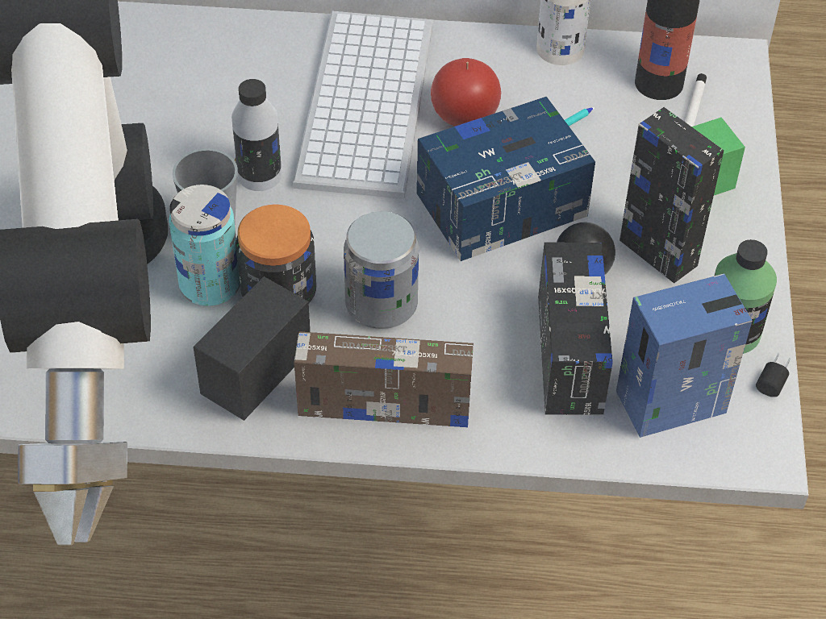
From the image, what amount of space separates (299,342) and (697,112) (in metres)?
0.63

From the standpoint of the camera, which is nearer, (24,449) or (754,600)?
(24,449)

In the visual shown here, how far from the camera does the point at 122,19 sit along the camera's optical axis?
81.68 inches

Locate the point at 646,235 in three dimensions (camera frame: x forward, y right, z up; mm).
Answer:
(1802, 258, 81)

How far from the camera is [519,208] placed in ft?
5.91

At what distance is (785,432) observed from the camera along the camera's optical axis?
1.69 m

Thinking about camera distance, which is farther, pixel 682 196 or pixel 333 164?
pixel 333 164

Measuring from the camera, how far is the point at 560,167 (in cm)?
179.4

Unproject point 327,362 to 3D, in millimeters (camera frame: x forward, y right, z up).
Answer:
(1619, -84, -52)

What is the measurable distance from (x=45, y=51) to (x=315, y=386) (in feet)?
1.42

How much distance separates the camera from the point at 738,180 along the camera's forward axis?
191.0cm

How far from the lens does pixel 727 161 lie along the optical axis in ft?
6.08

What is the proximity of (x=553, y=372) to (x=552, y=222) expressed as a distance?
26.7 centimetres

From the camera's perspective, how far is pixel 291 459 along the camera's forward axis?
5.448 feet

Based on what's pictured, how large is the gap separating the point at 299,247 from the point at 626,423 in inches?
15.20

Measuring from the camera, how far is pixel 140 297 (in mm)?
1339

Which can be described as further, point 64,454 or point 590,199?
point 590,199
